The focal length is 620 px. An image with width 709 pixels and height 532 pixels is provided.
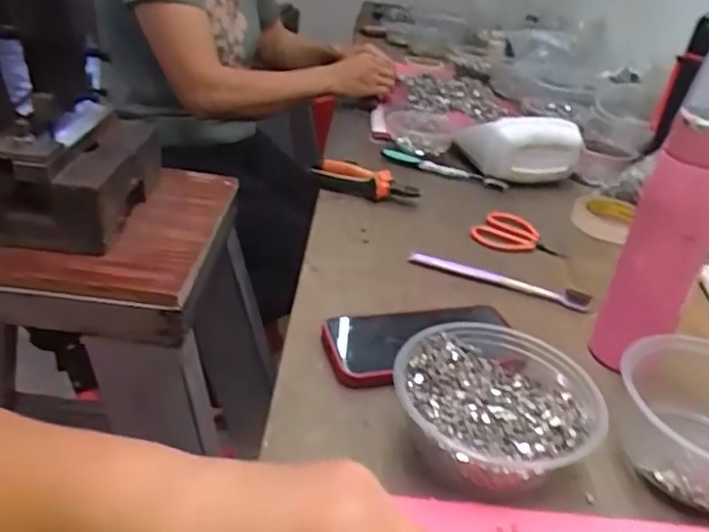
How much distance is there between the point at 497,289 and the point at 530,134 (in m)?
0.322

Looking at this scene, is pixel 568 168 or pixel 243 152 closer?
pixel 568 168

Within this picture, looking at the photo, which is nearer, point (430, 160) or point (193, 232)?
point (193, 232)

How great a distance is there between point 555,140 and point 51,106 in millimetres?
630

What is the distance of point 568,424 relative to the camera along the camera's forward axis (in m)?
0.401

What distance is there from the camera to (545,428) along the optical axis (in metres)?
0.398

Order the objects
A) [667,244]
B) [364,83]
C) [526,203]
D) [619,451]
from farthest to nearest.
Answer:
[364,83] > [526,203] > [667,244] > [619,451]

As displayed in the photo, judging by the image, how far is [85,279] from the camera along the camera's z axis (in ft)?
2.044

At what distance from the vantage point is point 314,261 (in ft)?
2.121

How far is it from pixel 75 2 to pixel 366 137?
0.497m

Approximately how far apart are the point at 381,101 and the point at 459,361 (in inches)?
31.89

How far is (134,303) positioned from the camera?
62.2 centimetres

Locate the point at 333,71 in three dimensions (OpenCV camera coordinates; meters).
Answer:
(-0.035, -0.336, 1.078)

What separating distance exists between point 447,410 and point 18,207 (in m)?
0.493

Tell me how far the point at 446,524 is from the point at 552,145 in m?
0.635

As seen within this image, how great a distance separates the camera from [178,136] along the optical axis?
1158 mm

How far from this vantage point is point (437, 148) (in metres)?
0.926

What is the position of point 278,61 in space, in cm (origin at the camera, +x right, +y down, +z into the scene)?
(-15.3, -41.4, 126.1)

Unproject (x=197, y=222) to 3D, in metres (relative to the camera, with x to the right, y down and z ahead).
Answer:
(-0.191, -0.053, 0.762)

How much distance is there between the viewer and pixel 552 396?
0.432 meters

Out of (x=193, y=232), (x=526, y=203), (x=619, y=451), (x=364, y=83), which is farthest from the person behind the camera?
(x=364, y=83)

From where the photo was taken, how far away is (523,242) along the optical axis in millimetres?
726

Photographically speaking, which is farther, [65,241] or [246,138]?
[246,138]
